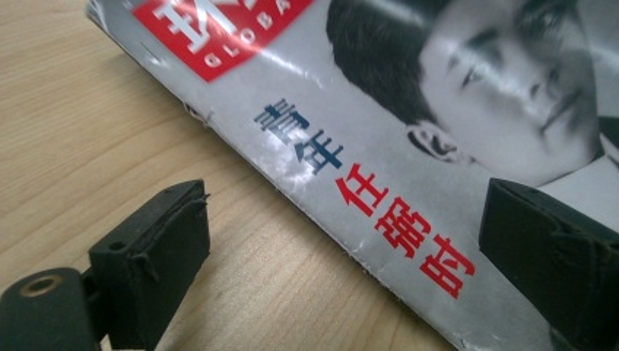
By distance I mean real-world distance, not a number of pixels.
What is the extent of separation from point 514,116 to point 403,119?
0.054 meters

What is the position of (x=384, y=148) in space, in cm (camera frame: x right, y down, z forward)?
(2.9, -1.0, 12.2)

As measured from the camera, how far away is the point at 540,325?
0.093 metres

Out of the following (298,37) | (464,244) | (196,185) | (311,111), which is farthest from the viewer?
(298,37)

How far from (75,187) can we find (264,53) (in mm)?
90

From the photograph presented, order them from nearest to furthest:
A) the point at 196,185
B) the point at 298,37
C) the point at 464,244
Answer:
the point at 196,185 < the point at 464,244 < the point at 298,37

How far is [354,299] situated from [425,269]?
26 millimetres

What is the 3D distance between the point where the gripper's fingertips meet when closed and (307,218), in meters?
0.016

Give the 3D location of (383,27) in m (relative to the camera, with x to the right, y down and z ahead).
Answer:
(0.037, -0.074, 0.158)

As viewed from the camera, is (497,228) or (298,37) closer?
(497,228)

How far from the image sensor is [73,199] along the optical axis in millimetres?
111

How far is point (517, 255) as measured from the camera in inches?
3.01

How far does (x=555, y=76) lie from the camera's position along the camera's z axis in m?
0.149

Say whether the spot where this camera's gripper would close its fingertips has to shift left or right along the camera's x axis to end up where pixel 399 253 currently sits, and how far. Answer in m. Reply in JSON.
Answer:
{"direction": "right", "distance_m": 0.018}

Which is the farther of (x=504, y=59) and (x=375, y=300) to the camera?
(x=504, y=59)

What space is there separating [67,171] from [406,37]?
0.159 meters

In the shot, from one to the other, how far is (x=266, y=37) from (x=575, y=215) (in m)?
0.128

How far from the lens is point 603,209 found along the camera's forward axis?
121mm

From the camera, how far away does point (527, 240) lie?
74mm

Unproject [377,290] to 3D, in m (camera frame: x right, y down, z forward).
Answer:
(0.023, 0.039, 0.107)

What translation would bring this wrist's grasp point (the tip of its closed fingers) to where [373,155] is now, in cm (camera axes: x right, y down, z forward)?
(1.4, -1.5, 0.4)

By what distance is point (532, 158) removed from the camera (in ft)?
0.442

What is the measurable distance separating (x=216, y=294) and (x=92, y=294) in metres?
0.048

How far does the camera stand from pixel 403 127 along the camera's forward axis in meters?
0.133

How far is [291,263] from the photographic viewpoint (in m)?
0.110

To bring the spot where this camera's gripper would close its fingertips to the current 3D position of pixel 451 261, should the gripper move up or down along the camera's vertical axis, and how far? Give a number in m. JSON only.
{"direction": "down", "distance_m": 0.020}
